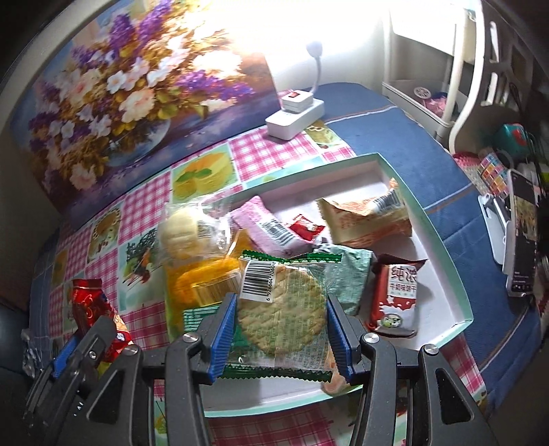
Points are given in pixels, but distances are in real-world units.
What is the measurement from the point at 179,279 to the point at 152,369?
0.136 metres

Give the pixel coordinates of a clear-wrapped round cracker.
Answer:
[281, 309]

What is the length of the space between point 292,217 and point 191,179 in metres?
0.193

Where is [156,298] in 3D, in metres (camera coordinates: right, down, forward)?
(-0.159, 0.075, 0.237)

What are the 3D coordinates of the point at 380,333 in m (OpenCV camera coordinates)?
(0.090, 0.081, 0.157)

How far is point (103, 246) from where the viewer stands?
1.008 ft

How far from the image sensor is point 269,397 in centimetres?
16.5

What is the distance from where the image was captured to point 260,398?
0.166m

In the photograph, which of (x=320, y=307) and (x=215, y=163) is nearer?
(x=320, y=307)

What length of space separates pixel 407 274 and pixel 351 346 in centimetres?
13.2

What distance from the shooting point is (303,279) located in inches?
4.45

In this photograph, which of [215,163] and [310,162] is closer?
[310,162]

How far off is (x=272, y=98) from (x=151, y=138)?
0.783 feet

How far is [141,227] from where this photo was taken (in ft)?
0.985

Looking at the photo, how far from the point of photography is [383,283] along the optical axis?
171 mm

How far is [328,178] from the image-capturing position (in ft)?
0.839

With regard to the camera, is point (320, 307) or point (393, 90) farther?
point (393, 90)

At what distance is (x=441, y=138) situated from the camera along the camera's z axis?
12.34 inches
